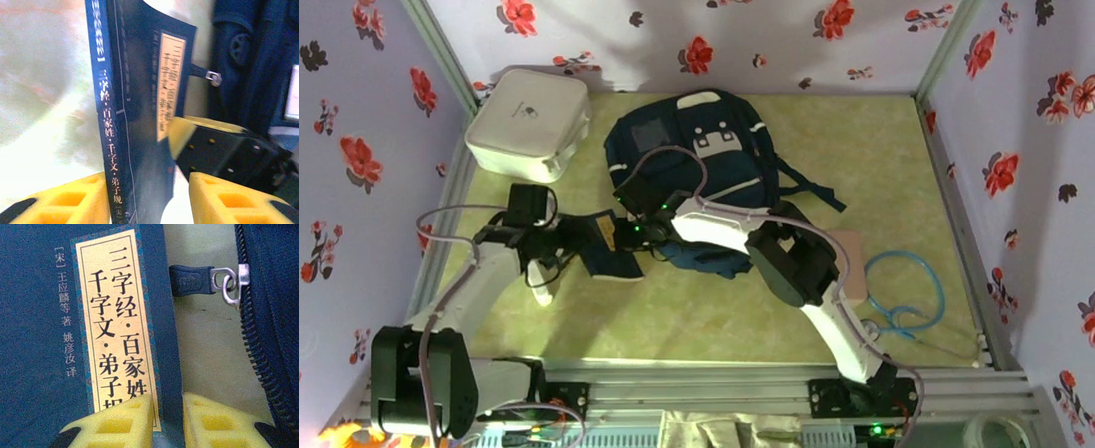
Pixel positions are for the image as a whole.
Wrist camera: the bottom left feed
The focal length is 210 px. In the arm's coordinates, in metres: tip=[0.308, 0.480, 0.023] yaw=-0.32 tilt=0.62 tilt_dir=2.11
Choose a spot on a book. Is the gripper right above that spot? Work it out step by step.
Book: pixel (46, 327)
Spot straight below the gripper: (166, 402)
Gap right in the image ≈ -0.057 m
Gap up in the image ≈ 0.035 m
Image right, in the arm's axes = (cos(yaw), sin(yaw)) = (cos(-0.32), sin(-0.32)) = (0.949, -0.315)
Image up, in the arm's axes = (-sin(yaw), cos(yaw)) = (0.315, 0.949)
Move = gap right * image right + gap up * image up = -0.057 * (0.949, -0.315) + 0.035 * (0.315, 0.949) = (-0.043, 0.051) m
Goal = tip + move = (0.308, 0.480) + (-0.043, 0.051) = (0.265, 0.531) m
Length of the move = sqrt((-0.043)^2 + 0.051^2) = 0.067 m
Lined up (within 0.02 m)? 0.067 >= 0.02, so no
